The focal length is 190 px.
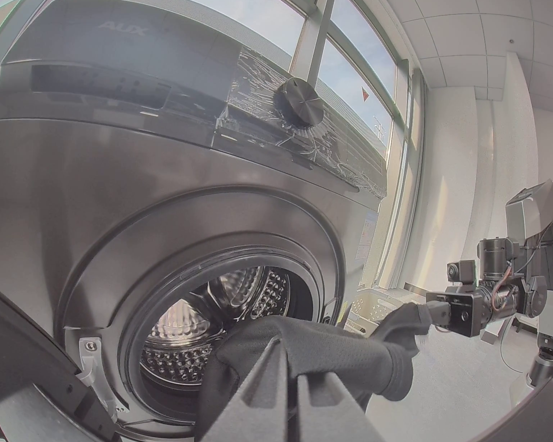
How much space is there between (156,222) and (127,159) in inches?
2.17

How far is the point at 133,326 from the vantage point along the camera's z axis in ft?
0.441

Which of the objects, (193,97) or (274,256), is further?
(274,256)

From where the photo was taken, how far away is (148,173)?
0.419 ft

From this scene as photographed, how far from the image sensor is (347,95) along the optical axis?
1243mm

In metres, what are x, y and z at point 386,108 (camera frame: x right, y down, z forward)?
(1.155, -1.234, 1.648)

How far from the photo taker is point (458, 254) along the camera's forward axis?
5.063ft

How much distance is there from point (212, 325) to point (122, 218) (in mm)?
529

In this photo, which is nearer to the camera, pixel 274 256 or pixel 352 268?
pixel 274 256

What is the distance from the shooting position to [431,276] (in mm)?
1748

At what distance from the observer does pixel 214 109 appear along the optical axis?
0.142m

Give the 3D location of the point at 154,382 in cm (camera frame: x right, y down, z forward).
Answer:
(-19.5, 24.4, 19.6)

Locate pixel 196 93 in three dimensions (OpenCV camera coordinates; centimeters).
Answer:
(-6.4, -10.2, 12.8)

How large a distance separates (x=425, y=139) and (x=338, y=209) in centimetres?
262.0

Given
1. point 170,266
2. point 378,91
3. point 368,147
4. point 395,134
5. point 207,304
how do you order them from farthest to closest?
1. point 395,134
2. point 378,91
3. point 207,304
4. point 368,147
5. point 170,266

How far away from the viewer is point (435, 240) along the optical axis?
176.3 cm

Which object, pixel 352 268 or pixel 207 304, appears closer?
pixel 352 268

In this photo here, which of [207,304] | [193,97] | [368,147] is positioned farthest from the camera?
[207,304]

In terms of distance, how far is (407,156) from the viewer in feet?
5.940

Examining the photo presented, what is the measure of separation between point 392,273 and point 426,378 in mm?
1449

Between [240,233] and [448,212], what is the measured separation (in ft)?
8.246

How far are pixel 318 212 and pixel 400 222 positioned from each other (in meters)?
2.078

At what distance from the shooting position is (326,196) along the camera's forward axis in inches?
10.15
